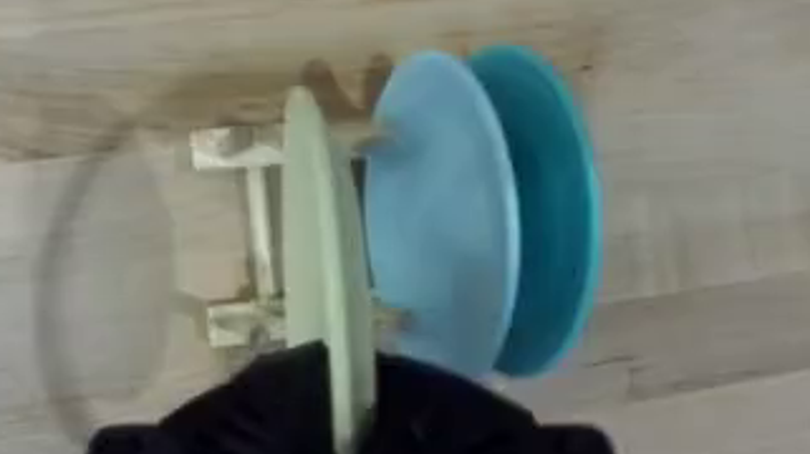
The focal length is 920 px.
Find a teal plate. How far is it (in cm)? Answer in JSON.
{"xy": [556, 177], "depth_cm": 28.2}
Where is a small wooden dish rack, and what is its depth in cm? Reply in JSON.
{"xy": [238, 150], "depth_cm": 35.1}
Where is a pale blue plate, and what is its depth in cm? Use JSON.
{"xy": [437, 205], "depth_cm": 31.9}
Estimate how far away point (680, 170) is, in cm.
40.4
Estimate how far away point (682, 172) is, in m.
0.40
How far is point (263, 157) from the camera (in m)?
0.35
